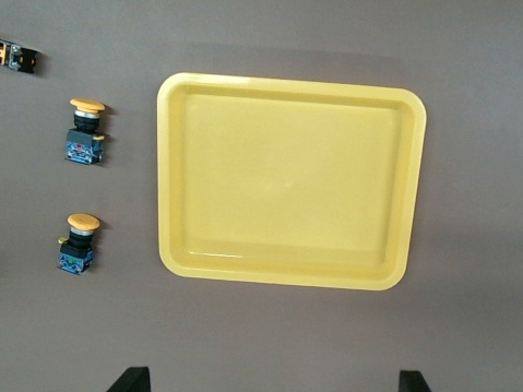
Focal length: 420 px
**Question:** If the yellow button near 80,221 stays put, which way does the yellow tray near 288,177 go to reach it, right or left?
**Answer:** left

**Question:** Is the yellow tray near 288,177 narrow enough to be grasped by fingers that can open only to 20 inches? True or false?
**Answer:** true

